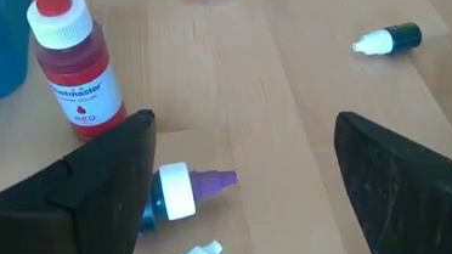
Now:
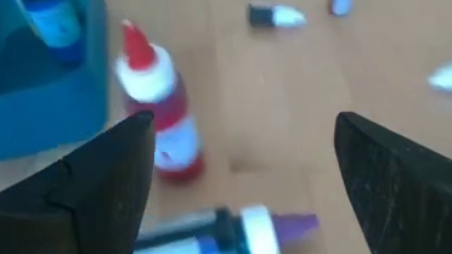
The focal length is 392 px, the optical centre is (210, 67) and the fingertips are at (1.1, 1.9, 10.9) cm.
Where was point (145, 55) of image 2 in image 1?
[58, 0]
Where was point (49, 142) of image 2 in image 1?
out of view
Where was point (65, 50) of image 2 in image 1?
out of view
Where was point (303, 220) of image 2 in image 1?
[221, 177]
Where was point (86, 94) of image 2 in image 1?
[2, 49]
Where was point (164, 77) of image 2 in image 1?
[78, 24]
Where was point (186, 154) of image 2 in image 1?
[105, 111]
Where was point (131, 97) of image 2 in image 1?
[42, 46]
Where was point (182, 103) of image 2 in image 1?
[101, 56]
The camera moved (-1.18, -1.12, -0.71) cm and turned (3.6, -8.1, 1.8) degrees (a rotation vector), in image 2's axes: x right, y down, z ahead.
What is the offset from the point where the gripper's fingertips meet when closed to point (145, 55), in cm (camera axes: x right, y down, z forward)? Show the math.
In image 1: (58, 0)
Lens distortion: small
With the camera's turn undone = (58, 0) rotated by (-3.6, 8.1, -1.8) degrees = (118, 31)
Parallax in x = 118 - 145 = -27 px
Pixels from centre = 118 - 210 = -92 px
Depth = (focal length * move right - pixels from centre * move ahead) / parallax = (392 * (-1.18) - (-92) * (-0.71)) / (-27) = (-462.56 - 65.32) / (-27) = -527.88 / (-27) = 19.6 cm
Right of the camera = (x - centre x) * depth / focal length = (145 - 210) * 19.6 / 392 = -3.2 cm
Down from the camera = (y - centre y) * depth / focal length = (55 - 67) * 19.6 / 392 = -0.6 cm
From the fingertips = (right, down, depth) - fingertips = (-3.2, -0.6, 19.6) - (1.1, 1.9, 10.9) = (-4.3, -2.5, 8.7) cm
Would the fingertips close on that exact spot? no
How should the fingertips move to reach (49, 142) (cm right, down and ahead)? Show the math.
In image 1: out of view, so can't triangulate
Depth ~ 27.6 cm
Right of the camera ~ -11.5 cm
Down from the camera ~ 5.3 cm
From the fingertips = (right, down, depth) - fingertips = (-11.5, 5.3, 27.6) - (1.1, 1.9, 10.9) = (-12.6, 3.4, 16.7) cm
Would the fingertips close on that exact spot? no
